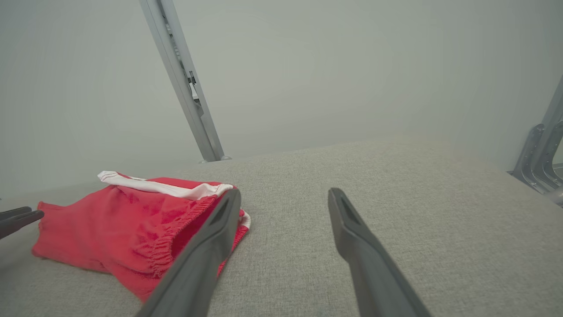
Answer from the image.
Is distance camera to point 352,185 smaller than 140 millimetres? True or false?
False.

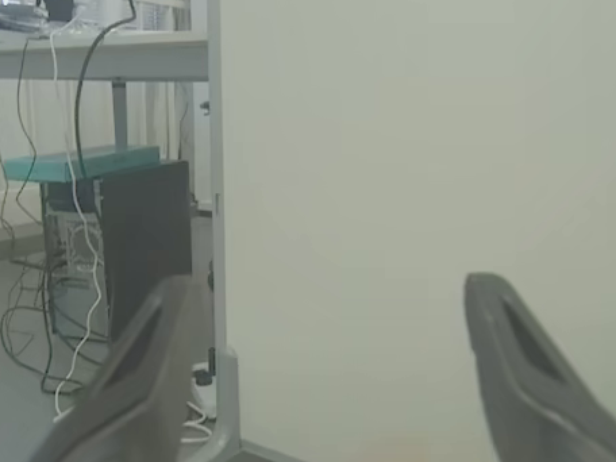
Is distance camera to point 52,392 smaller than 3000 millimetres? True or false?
True.

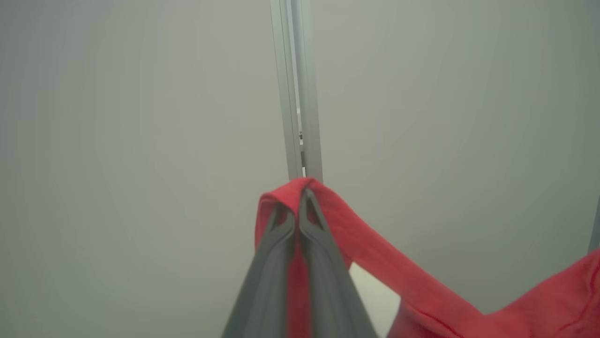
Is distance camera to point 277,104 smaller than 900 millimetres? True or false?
True.

